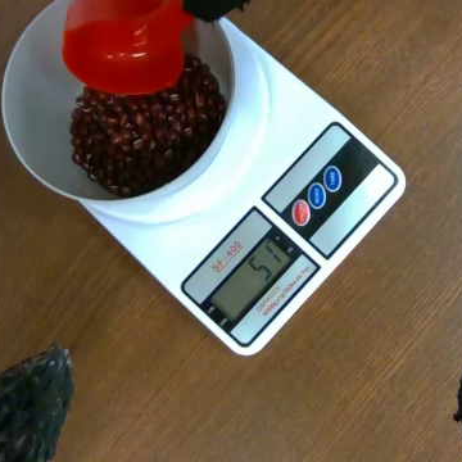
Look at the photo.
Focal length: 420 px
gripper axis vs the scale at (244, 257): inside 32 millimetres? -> no
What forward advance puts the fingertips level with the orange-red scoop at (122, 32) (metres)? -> 0.134 metres
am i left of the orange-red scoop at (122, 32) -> no
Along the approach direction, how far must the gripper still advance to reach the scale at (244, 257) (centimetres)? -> 15.1 centimetres
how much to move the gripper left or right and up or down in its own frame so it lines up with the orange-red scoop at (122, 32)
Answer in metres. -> left 0.066 metres; up 0.071 metres
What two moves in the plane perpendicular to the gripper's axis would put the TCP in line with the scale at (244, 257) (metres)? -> left 0.017 metres; down 0.053 metres
